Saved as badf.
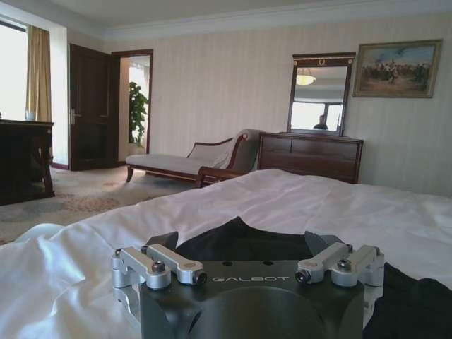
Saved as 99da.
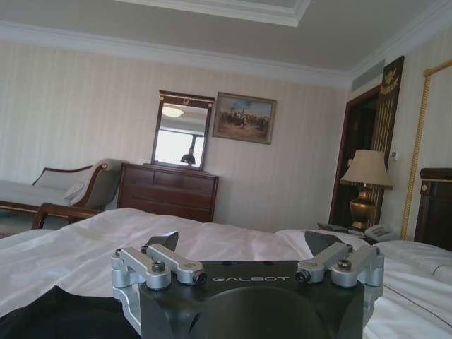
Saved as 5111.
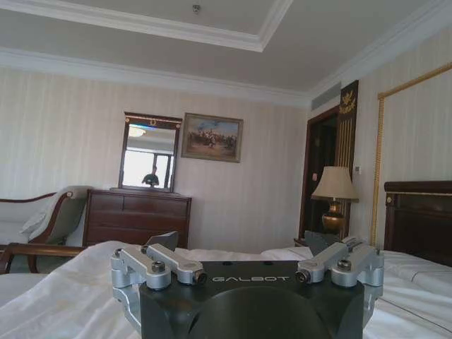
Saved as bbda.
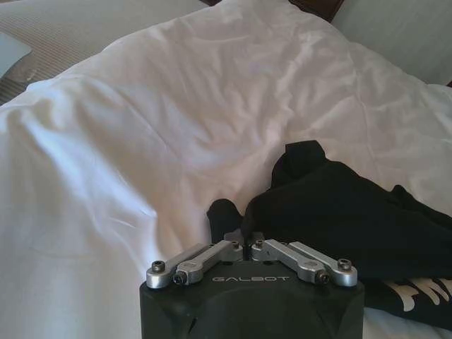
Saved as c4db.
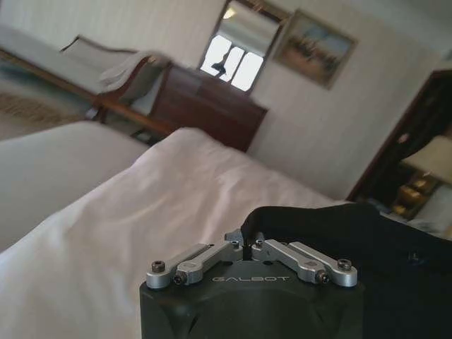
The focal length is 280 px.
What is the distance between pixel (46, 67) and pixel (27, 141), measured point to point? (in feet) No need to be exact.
7
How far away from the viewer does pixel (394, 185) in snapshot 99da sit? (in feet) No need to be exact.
8
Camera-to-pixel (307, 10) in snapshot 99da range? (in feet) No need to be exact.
8
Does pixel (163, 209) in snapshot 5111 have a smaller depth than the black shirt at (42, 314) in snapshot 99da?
no
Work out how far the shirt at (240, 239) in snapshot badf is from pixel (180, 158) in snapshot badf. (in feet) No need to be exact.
11
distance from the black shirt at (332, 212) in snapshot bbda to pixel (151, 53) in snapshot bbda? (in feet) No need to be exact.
1
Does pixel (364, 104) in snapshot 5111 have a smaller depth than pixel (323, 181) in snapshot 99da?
yes
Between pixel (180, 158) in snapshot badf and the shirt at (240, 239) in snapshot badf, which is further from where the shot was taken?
pixel (180, 158) in snapshot badf
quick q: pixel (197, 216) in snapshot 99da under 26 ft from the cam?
yes
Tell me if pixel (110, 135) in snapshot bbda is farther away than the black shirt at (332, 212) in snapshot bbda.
no
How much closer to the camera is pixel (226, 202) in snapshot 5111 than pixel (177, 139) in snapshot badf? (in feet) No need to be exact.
2
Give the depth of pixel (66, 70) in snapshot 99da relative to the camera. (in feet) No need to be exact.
12
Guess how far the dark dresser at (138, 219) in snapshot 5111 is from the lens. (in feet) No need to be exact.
10
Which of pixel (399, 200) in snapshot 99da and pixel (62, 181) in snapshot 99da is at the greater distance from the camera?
pixel (62, 181) in snapshot 99da
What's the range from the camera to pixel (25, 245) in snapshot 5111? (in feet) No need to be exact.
5
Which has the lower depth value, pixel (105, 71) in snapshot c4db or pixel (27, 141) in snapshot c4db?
pixel (27, 141) in snapshot c4db
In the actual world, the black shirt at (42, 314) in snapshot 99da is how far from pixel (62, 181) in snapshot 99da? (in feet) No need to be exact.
11
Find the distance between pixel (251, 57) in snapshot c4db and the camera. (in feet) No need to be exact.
10
